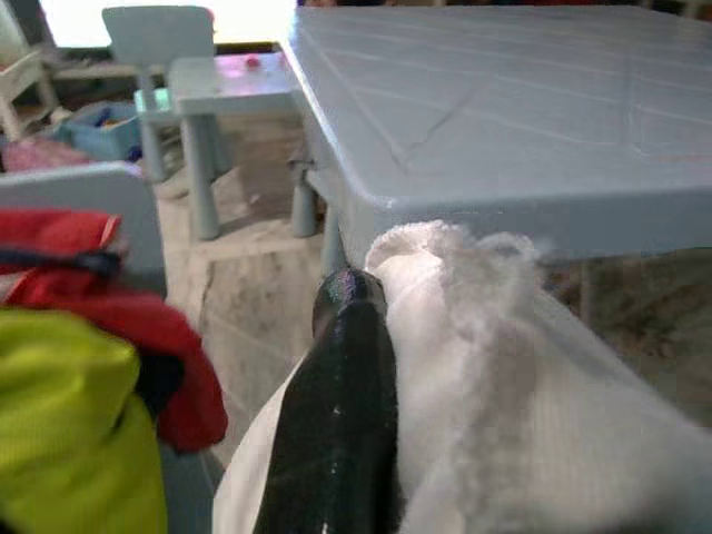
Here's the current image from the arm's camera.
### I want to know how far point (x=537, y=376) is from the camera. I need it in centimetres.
Approx. 7.3 cm.

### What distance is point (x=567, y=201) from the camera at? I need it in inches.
Approx. 9.1 in.

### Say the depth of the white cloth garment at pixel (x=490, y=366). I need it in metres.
Approx. 0.072 m.

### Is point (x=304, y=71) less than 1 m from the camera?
Yes.

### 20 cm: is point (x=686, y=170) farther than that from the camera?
Yes.

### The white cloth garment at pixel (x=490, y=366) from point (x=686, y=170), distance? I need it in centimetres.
Approx. 25.6 cm.

